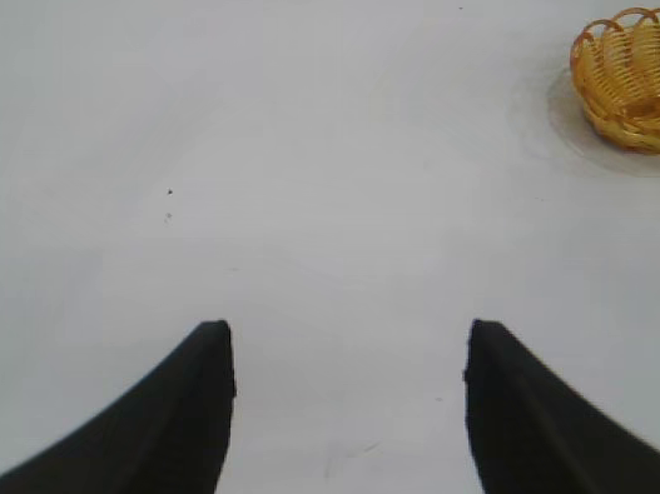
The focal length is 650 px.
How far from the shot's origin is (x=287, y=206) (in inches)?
16.47

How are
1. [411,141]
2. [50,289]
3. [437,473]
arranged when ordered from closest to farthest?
[437,473], [50,289], [411,141]

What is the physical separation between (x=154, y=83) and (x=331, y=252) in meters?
0.196

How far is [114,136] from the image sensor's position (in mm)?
450

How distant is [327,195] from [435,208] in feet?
0.232

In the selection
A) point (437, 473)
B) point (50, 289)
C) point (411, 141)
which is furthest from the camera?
point (411, 141)

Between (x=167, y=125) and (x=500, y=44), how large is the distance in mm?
264

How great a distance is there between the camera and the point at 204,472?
106mm

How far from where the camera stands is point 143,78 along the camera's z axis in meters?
0.481

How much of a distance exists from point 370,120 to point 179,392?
0.385 meters

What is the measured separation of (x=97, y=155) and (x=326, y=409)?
23.4cm

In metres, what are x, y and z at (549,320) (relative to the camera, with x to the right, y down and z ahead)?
(0.127, 0.043, 0.375)

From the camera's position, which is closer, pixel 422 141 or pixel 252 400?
pixel 252 400

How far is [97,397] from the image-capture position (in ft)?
1.155

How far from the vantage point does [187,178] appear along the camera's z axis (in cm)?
43.1

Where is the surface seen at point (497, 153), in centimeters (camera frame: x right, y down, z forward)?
(11.6, -6.5, 44.3)

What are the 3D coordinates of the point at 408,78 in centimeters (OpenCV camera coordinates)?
(6.0, -12.8, 48.2)

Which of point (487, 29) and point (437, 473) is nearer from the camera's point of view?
point (437, 473)

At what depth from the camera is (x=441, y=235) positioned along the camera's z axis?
0.406 metres

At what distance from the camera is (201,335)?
0.367 ft

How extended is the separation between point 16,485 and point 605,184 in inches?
16.68

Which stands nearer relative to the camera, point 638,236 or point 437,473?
point 437,473

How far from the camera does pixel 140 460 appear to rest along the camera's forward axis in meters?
0.077
